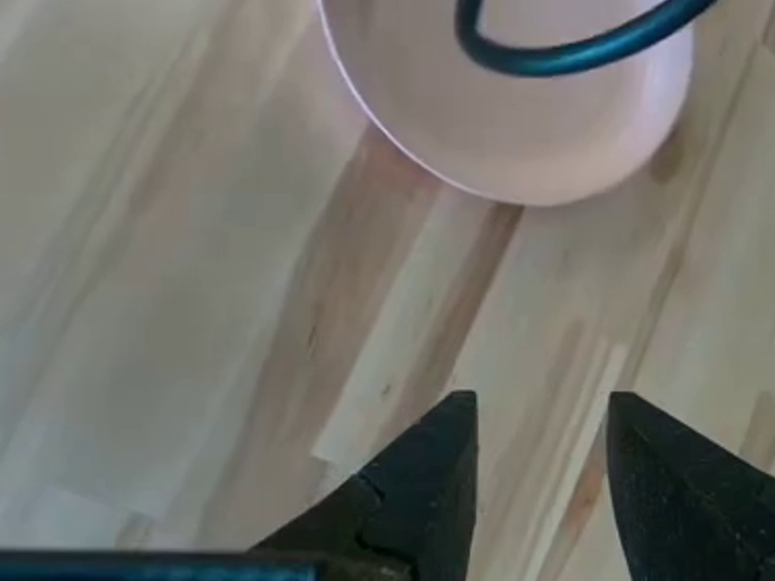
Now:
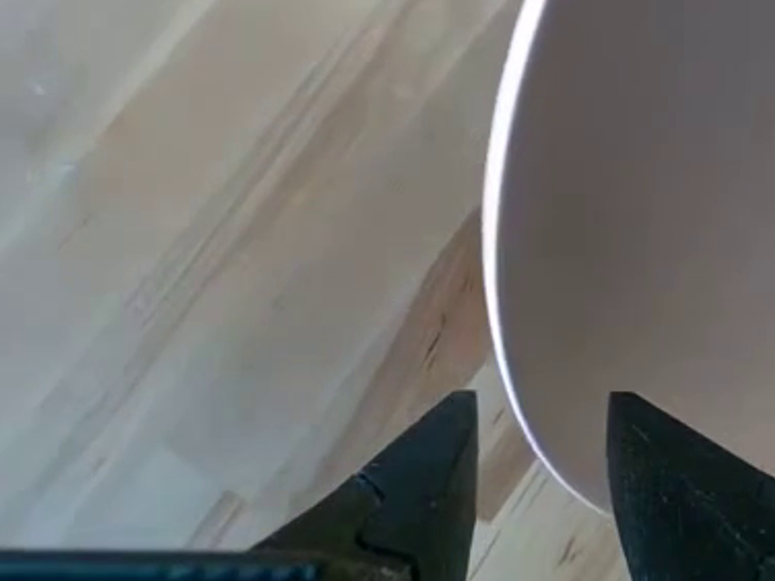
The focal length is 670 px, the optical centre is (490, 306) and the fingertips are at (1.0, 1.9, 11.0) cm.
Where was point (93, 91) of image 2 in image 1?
out of view
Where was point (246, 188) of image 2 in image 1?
[98, 208]
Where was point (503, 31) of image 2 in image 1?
[323, 29]
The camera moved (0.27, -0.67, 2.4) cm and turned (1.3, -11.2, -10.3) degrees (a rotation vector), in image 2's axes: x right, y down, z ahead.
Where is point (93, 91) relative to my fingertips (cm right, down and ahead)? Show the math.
In image 1: out of view, so can't triangulate
Depth by eye: about 26.0 cm
Right of the camera: about -15.6 cm
Down from the camera: about -8.4 cm
From the fingertips = (right, down, depth) - fingertips = (-15.6, -8.4, 26.0) - (1.0, 1.9, 11.0) = (-16.6, -10.3, 15.0) cm
Between the fingers? no
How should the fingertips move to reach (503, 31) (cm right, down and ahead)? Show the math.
In image 1: (323, 29)
Lens distortion: small
Without the rotation = (323, 29) rotated by (-1.3, 11.2, 10.3) degrees = (506, 39)
Disparity in y = 39 - 31 = 8 px, too small to triangulate
Depth by eye: about 29.2 cm
Right of the camera = (x - centre x) * depth / focal length = (503 - 490) * 29.2 / 670 = 0.6 cm
Down from the camera = (y - centre y) * depth / focal length = (31 - 306) * 29.2 / 670 = -12.0 cm
From the fingertips = (right, down, depth) - fingertips = (0.6, -12.0, 29.2) - (1.0, 1.9, 11.0) = (-0.4, -13.9, 18.2) cm
Between the fingers? no
